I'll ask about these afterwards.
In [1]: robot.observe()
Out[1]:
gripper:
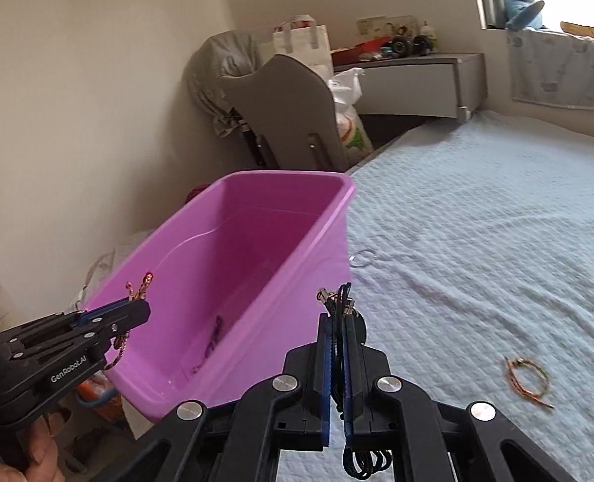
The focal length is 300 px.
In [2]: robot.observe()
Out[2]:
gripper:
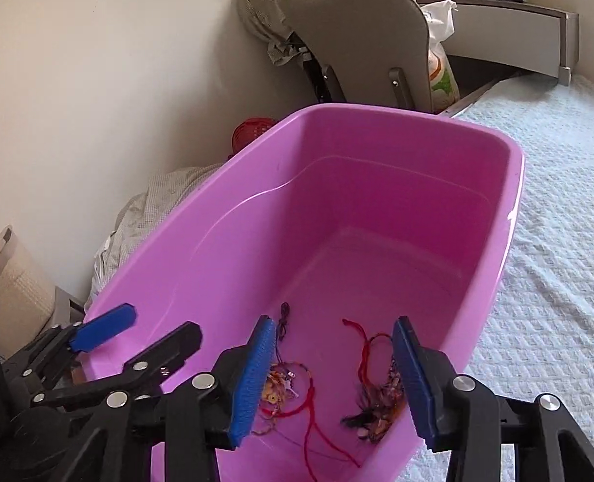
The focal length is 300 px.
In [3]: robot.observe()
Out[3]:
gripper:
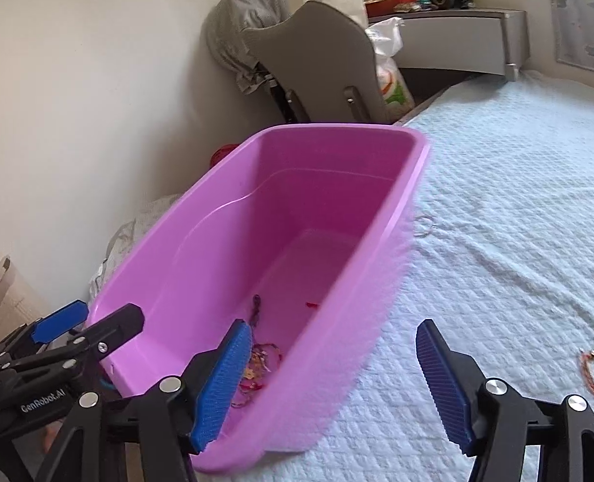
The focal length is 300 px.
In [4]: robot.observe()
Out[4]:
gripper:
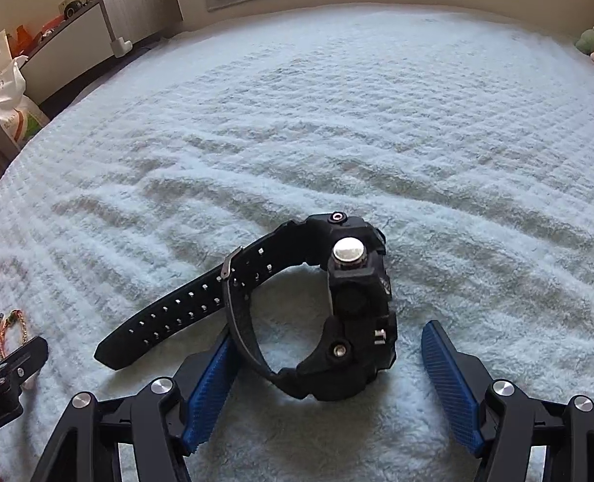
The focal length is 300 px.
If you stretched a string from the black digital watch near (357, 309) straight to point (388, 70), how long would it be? 307 millimetres
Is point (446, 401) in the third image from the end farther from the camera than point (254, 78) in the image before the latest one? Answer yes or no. no
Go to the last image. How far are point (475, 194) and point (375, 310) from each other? 116 millimetres
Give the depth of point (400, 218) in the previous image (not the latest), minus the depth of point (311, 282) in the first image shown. -115 millimetres
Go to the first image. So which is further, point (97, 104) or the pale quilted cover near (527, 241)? point (97, 104)
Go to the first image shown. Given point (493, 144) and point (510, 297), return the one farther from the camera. point (493, 144)
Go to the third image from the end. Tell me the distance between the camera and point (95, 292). 756 millimetres
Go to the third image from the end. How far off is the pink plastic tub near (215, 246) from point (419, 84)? 643 millimetres
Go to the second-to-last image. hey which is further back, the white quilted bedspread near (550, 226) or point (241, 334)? the white quilted bedspread near (550, 226)
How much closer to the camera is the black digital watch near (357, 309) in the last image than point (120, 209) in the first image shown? 1037 millimetres
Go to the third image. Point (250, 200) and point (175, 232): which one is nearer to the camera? point (175, 232)
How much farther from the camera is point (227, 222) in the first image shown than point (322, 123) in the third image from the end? 185 millimetres
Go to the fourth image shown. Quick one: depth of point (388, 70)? 285 millimetres
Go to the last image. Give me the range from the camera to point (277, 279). 135 millimetres
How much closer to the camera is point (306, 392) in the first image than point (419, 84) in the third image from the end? 553 millimetres
